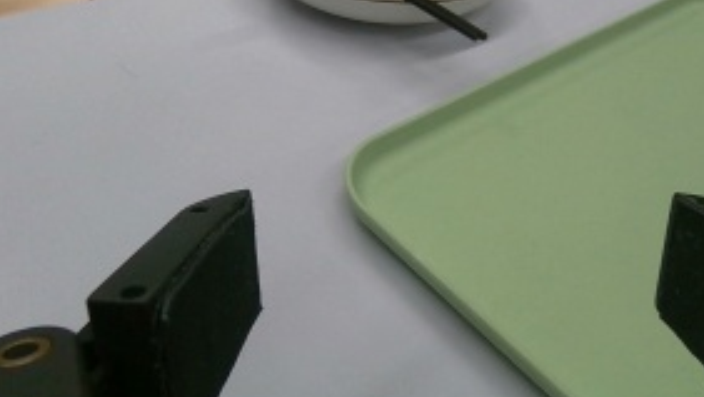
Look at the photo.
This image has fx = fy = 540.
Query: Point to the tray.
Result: (572, 166)
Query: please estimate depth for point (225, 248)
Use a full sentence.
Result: The image puts point (225, 248) at a depth of 8.6 cm.
